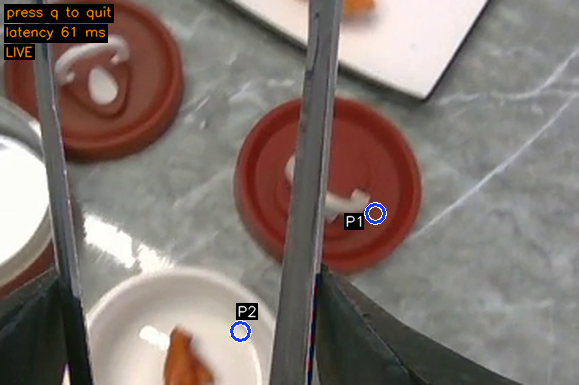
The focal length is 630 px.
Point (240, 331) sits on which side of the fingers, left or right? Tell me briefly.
Point (240, 331)? right.

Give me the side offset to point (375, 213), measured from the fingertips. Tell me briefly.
Close to 10.4 centimeters to the right.

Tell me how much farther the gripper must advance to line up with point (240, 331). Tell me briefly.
I'd say 9.1 centimeters.

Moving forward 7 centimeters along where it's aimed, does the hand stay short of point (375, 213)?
Yep

